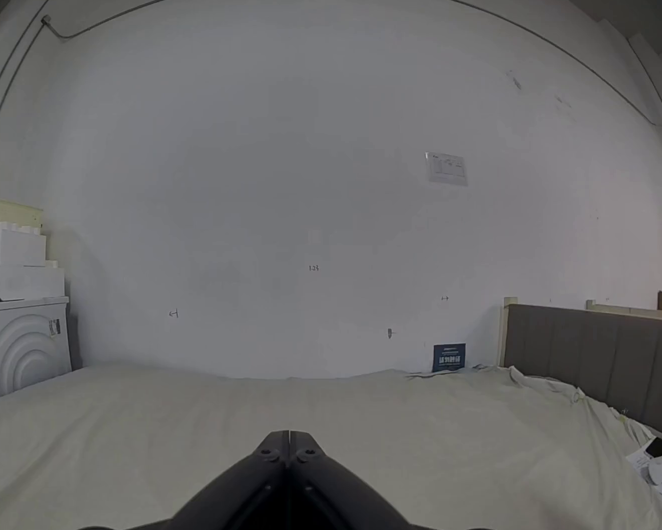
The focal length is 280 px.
Between the point at (x=220, y=452) and the point at (x=129, y=93), the lens is nearest to the point at (x=220, y=452).
From the lens, the point at (x=369, y=186) is about 1.28 m away.
The nearer to the camera, of the point at (x=440, y=391) and the point at (x=230, y=314), is the point at (x=440, y=391).
The distance between the camera and the point at (x=497, y=338) comes out to 1.28 m.
The distance from the point at (x=369, y=186) to the point at (x=129, y=93) is 1.49 m.
The distance between the camera and the point at (x=424, y=340) comes out to 1.24 m.
